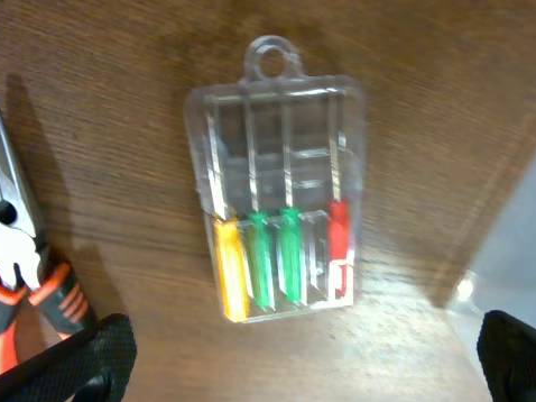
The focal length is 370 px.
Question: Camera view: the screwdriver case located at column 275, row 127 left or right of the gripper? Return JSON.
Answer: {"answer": "left"}

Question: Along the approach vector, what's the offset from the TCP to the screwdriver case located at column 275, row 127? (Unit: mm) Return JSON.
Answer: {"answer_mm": 93}

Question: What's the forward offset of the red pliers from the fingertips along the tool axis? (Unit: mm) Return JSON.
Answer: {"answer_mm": 54}

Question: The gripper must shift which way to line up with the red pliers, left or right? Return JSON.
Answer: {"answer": "left"}

